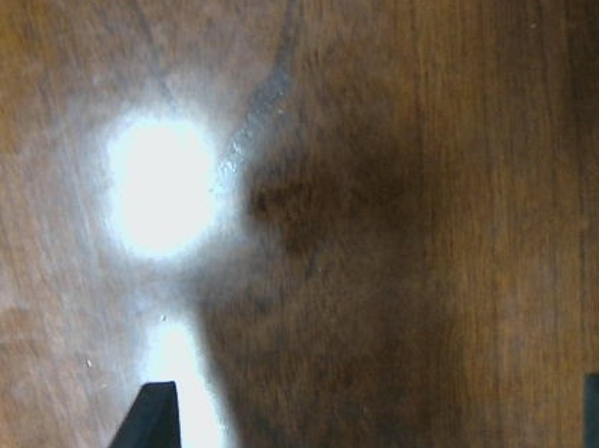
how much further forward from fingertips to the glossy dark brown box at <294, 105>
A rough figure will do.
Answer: ~6cm
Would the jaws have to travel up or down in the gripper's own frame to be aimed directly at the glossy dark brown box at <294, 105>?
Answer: Up
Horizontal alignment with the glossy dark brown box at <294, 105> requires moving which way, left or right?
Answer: Left
